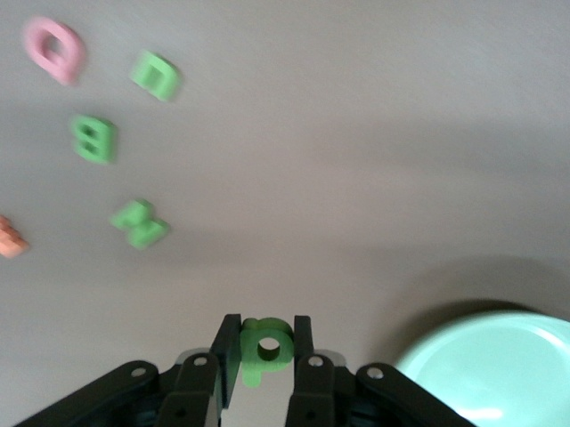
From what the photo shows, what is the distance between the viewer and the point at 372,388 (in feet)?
0.34

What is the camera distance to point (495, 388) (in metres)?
0.32

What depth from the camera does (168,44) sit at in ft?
0.77

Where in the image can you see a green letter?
[265, 348]

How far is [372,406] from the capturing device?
0.10m

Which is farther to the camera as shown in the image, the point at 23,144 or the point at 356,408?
the point at 23,144

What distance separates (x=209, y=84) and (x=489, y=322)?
0.909ft

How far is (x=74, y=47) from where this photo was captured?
23.5 centimetres

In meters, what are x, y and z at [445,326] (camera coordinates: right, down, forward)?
(0.138, 0.095, 0.299)

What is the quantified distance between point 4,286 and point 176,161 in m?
0.21

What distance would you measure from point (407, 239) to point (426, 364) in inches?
4.88

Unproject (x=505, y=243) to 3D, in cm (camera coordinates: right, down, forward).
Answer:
(17.3, 2.1, 27.2)

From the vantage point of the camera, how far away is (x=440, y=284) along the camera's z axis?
0.29 metres

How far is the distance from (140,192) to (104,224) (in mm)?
45

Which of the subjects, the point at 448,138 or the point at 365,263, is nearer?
the point at 448,138

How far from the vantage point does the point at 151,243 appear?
29.0 centimetres

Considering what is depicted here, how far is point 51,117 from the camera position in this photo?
25.8 cm

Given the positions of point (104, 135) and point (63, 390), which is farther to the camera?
point (63, 390)
